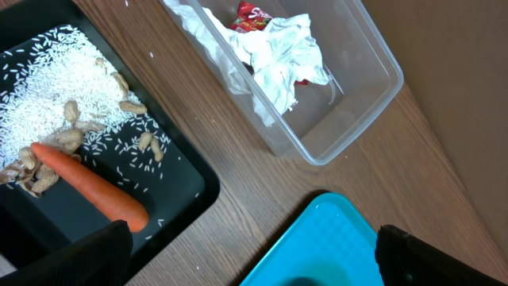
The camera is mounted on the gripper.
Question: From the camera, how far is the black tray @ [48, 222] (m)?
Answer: about 0.264 m

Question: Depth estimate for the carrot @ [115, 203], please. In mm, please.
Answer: about 264 mm

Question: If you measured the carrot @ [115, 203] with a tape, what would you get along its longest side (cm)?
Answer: about 13.7 cm

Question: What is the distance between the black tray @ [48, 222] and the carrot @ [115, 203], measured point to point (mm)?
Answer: about 73 mm

